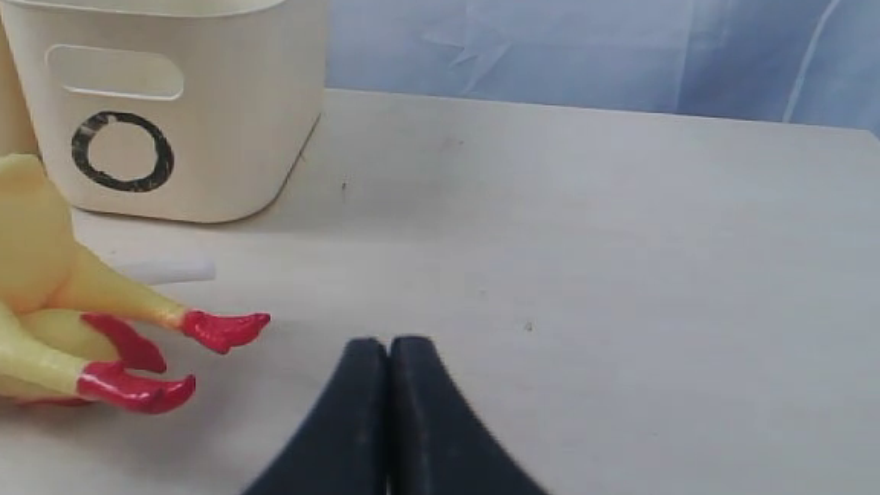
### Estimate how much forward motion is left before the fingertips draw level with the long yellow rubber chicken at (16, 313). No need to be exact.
approx. 0.19 metres

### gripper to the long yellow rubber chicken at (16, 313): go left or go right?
left

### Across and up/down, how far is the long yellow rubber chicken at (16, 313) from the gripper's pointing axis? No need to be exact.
left by 0.16 metres; down by 0.09 metres

